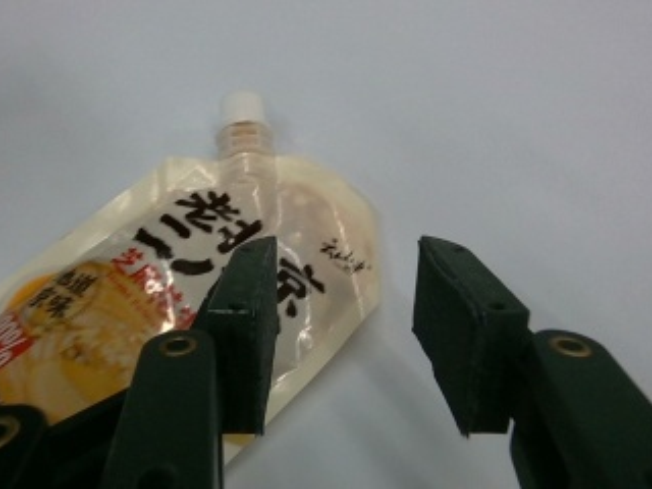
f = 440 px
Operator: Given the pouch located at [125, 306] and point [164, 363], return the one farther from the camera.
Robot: The pouch located at [125, 306] is the more distant one.
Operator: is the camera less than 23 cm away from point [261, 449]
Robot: yes
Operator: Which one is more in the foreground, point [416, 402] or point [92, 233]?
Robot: Point [416, 402] is closer to the camera.
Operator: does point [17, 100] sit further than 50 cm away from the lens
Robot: no
